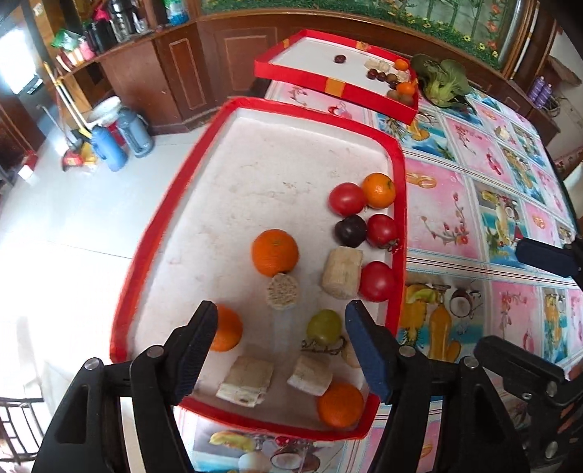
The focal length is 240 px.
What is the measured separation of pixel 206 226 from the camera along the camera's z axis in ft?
0.651

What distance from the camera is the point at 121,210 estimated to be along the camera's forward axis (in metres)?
1.083

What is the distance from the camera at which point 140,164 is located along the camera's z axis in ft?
4.029

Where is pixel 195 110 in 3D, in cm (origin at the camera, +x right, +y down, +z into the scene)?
(-59.8, -80.6, 125.4)

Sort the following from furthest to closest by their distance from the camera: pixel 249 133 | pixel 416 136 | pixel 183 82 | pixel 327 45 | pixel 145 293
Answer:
1. pixel 183 82
2. pixel 327 45
3. pixel 416 136
4. pixel 249 133
5. pixel 145 293

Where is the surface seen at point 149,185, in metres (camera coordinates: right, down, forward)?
(-0.811, -0.301, 1.153)

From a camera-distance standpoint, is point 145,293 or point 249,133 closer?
point 145,293

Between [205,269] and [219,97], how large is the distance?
1453mm

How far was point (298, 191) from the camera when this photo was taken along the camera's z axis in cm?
22.2

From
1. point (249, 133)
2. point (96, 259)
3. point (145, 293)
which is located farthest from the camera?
point (96, 259)

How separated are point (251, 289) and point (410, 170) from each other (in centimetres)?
23.0

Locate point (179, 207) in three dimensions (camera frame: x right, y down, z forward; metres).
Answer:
(-0.101, -0.027, 0.197)

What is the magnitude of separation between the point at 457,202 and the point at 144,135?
158.6cm

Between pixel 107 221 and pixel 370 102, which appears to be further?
pixel 107 221

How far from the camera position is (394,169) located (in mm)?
240

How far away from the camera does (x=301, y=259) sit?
0.195m

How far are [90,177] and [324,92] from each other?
5.814 ft

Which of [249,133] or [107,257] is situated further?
[107,257]

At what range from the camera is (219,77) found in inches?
44.04

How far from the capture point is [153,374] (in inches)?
2.23

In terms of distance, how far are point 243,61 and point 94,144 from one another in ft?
3.333

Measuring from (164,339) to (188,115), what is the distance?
1501mm

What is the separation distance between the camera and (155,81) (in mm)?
952
